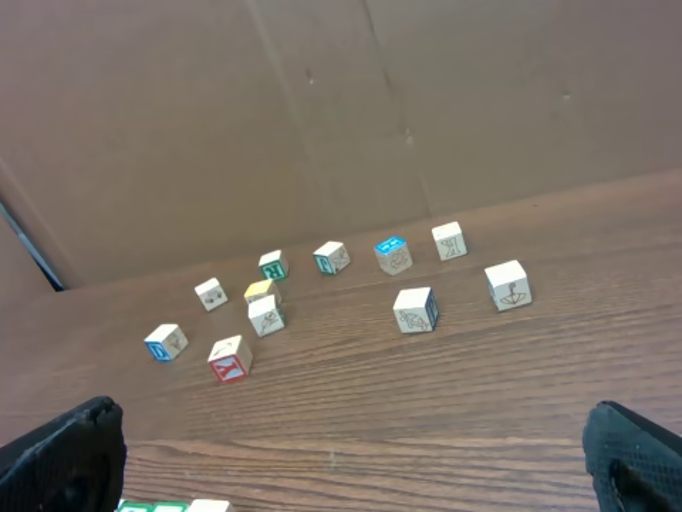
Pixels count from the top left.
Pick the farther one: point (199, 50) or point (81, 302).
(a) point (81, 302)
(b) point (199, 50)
(a) point (81, 302)
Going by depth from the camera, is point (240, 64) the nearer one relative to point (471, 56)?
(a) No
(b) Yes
(a) No
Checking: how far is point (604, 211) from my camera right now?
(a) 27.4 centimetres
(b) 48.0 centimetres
(b) 48.0 centimetres
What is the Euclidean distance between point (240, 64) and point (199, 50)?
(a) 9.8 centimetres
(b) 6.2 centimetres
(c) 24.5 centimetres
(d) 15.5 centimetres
(b) 6.2 centimetres
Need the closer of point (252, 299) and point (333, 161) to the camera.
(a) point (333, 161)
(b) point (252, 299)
(b) point (252, 299)
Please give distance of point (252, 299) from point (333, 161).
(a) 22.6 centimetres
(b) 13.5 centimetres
(a) 22.6 centimetres
